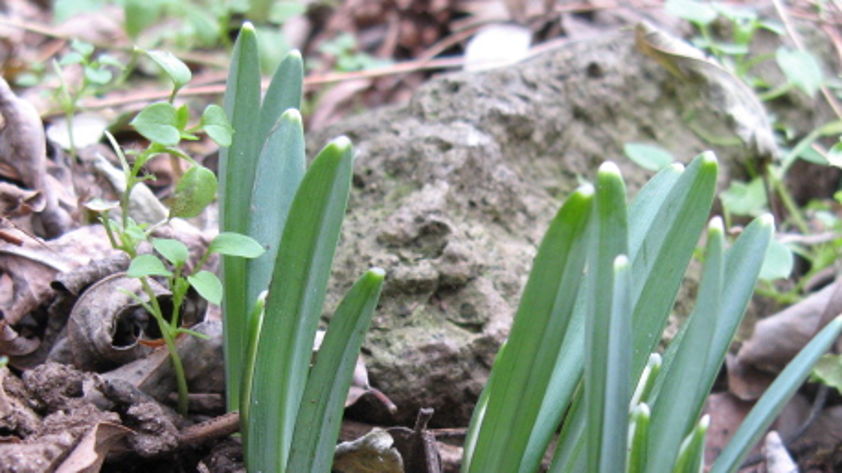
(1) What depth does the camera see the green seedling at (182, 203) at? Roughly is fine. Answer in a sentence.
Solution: I'd say 25cm.
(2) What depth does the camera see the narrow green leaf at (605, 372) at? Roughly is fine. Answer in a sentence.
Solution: I'd say 20cm.
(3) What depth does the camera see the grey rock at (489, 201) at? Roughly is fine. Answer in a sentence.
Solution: I'd say 32cm.
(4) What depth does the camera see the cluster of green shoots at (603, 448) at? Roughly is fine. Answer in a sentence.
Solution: I'd say 20cm.
